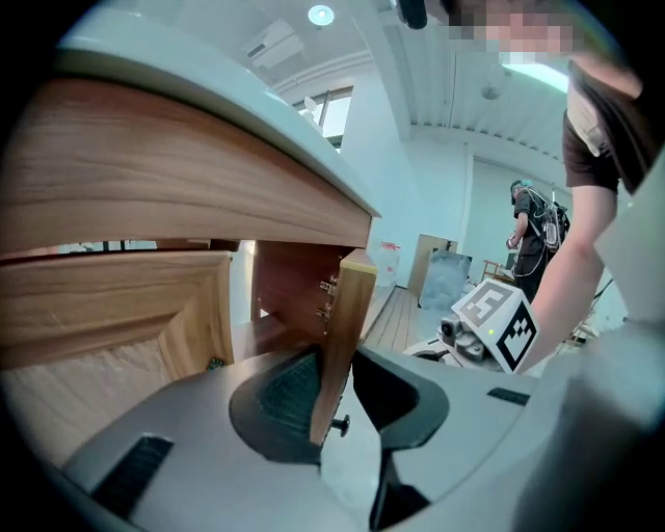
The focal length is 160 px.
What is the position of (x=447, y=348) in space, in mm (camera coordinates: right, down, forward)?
(135, 97, 153)

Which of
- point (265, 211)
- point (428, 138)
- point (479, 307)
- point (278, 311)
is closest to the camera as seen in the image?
point (265, 211)

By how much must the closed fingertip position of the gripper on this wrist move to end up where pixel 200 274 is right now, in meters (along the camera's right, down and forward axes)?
(-0.086, -0.049, -0.035)

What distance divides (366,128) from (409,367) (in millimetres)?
3731

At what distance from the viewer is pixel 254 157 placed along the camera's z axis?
0.082m

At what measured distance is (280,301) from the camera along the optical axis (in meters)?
0.471

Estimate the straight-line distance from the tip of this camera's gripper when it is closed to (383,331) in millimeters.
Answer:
1157

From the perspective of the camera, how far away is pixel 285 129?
7.8 cm

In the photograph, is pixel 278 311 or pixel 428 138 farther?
pixel 428 138

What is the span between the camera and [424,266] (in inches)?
89.99

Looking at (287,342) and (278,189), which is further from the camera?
(287,342)

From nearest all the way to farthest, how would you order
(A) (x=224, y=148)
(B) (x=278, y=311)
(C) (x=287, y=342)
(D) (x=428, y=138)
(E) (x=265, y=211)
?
(A) (x=224, y=148), (E) (x=265, y=211), (C) (x=287, y=342), (B) (x=278, y=311), (D) (x=428, y=138)

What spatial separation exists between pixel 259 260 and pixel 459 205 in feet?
9.187

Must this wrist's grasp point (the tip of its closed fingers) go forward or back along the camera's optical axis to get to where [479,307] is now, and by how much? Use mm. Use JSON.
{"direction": "forward", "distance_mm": 33}

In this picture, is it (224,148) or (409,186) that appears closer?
(224,148)

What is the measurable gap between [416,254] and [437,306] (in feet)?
2.974

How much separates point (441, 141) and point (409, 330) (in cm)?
299.0

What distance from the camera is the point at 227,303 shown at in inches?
3.73

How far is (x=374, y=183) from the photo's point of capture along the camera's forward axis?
255.1 cm

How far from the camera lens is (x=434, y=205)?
7.056 feet

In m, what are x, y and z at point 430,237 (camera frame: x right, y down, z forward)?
(1.504, -0.480, 2.224)

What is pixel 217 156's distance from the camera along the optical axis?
6.3cm

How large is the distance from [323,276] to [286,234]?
26.2 centimetres

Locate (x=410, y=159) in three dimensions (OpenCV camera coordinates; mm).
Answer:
(1293, -1851, 2209)

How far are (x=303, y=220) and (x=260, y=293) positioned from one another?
1.524 feet

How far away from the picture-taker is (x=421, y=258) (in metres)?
2.316

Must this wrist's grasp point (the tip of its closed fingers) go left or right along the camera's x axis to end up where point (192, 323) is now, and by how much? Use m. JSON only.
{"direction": "left", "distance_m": 0.095}
